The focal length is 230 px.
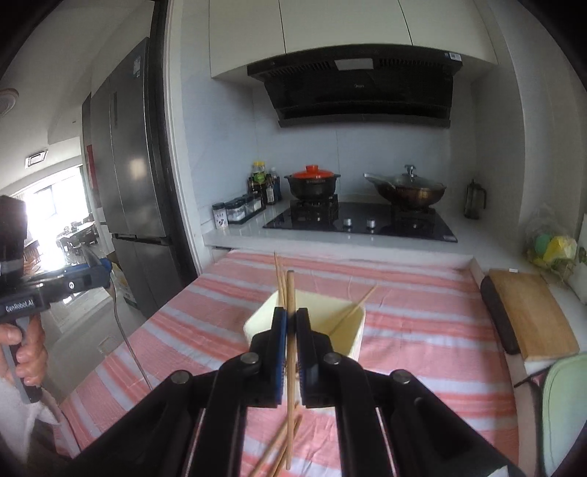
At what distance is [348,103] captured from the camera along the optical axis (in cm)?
84.9

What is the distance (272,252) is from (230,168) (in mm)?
530

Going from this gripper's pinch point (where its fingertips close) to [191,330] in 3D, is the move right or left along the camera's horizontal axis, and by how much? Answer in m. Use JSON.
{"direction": "left", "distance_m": 0.232}

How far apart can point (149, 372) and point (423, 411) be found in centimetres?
50.0

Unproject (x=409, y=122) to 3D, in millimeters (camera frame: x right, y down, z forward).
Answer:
(567, -621, 820)

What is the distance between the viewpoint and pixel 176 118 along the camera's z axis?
2.167ft

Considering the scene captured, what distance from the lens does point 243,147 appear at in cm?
111.2

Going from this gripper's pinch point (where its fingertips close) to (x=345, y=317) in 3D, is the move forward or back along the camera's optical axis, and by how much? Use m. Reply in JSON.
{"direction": "forward", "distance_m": 0.213}

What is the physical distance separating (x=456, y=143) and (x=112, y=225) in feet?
6.991

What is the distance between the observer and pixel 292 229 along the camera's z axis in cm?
85.6

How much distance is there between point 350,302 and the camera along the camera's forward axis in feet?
1.129

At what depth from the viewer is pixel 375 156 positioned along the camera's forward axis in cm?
103.0

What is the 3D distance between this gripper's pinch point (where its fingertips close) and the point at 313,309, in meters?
0.258

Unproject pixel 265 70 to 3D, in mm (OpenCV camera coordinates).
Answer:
(-98, -754, 701)

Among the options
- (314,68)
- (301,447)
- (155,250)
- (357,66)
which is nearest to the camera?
(301,447)

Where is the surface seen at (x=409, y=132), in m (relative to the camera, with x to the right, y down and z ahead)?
(0.607, -0.611, 0.901)

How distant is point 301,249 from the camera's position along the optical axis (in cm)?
75.7

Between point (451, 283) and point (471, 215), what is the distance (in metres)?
0.596

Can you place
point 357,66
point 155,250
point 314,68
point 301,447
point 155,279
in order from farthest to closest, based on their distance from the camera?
point 155,279 > point 155,250 > point 314,68 > point 357,66 > point 301,447

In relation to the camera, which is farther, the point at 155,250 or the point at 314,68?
the point at 155,250

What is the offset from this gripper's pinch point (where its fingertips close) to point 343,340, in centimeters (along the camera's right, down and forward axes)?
(8.0, 9.6, 18.9)

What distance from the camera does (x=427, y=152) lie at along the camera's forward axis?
2.969 feet

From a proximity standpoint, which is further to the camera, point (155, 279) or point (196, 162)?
point (155, 279)

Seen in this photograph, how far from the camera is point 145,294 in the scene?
4.414ft

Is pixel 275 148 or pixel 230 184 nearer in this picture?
pixel 230 184

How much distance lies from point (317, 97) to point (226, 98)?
447 mm

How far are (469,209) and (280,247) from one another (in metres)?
0.945
